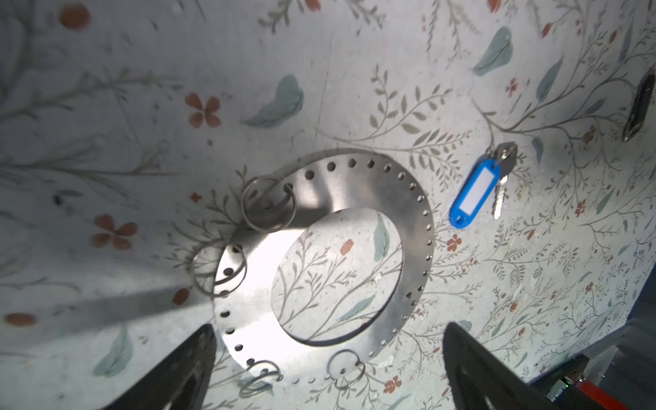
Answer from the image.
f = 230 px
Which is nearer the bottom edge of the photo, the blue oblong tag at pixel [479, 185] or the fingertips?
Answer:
the fingertips
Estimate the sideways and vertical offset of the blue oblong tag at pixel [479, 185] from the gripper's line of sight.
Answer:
10.4 centimetres to the right, then 2.9 centimetres up
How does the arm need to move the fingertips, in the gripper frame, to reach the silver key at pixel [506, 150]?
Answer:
12.6 centimetres to the right, then 4.8 centimetres up, then 9.6 centimetres forward
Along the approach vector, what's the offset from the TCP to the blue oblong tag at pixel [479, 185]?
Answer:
8.3 centimetres
